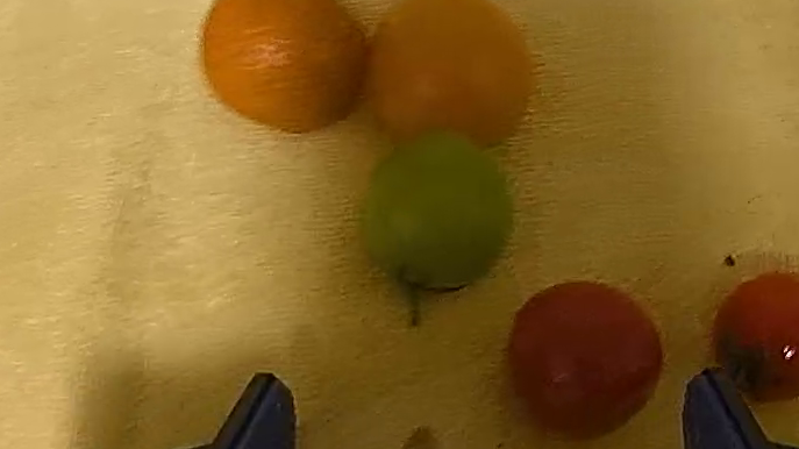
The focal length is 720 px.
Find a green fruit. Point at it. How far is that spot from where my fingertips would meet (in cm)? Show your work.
Where the fingertips would meet: pixel (488, 384), depth: about 13.1 cm
Green fruit: pixel (435, 213), depth: about 12.8 cm
Forward = object depth - fingertip depth = 12.8 - 13.1 = -0.3 cm
Right of the fingertips: about -0.9 cm
Down from the fingertips: about -3.2 cm
Total distance = sqrt(forward^2 + right^2 + down^2) = sqrt((-0.3)^2 + (-0.9)^2 + (-3.2)^2) = 3.3 cm
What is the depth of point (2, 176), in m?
0.139
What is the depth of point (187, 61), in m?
0.162
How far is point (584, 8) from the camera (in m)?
0.183
